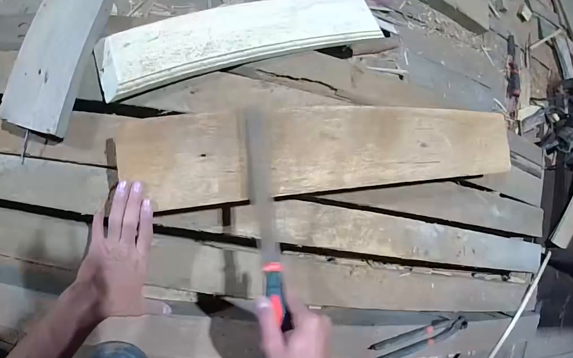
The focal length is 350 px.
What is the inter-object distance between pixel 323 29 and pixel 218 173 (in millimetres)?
302

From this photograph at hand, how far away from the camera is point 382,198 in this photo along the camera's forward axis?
56.9cm

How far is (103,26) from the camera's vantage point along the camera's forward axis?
443 mm

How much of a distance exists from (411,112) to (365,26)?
18.4 centimetres

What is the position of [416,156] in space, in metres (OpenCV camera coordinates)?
(0.197, -0.038, 0.505)

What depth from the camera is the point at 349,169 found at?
46.8 centimetres

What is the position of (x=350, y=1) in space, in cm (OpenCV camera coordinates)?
(11.6, -32.6, 56.7)

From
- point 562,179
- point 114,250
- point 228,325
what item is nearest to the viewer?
point 114,250

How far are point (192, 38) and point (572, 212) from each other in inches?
39.40

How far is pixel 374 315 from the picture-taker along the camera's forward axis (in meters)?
0.605

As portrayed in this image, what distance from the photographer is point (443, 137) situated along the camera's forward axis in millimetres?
524

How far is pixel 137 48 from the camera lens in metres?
0.432

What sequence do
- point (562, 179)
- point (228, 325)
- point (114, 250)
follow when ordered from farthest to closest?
point (562, 179) → point (228, 325) → point (114, 250)

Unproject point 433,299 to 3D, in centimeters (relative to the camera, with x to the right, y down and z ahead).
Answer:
(28.1, 22.1, 58.9)

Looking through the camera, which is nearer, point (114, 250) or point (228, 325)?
point (114, 250)

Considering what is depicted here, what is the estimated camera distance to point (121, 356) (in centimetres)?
39.3

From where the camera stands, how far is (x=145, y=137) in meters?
0.398

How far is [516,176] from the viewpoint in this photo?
0.694 m

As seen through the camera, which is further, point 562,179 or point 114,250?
point 562,179

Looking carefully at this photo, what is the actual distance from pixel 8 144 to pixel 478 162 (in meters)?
0.756

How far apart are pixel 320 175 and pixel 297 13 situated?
0.275 m

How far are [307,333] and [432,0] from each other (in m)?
0.837
